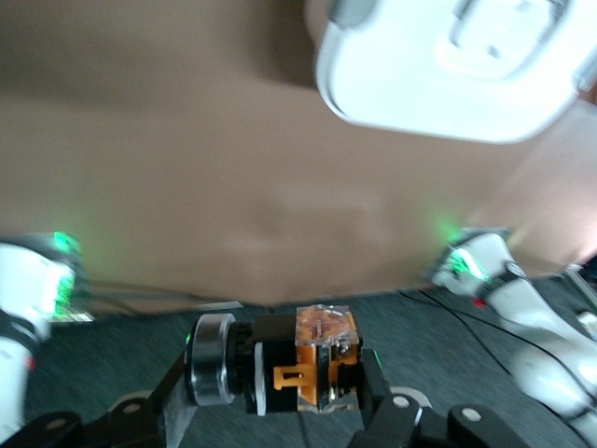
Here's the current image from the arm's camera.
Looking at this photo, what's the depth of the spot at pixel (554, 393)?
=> 0.696 m.
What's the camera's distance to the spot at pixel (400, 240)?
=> 0.874 m.
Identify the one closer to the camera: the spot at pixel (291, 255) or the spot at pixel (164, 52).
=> The spot at pixel (164, 52).
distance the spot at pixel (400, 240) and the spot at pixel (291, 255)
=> 0.276 m.
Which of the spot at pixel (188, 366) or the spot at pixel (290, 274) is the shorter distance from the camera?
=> The spot at pixel (188, 366).
